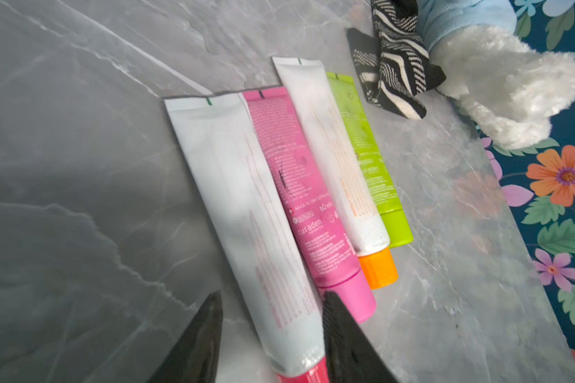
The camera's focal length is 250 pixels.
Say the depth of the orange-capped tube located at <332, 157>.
approx. 17 centimetres

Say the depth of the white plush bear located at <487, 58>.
approx. 28 centimetres

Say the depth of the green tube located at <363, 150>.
approx. 19 centimetres

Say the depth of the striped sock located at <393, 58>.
approx. 27 centimetres

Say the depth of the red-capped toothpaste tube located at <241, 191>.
approx. 13 centimetres

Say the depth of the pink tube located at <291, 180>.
approx. 15 centimetres

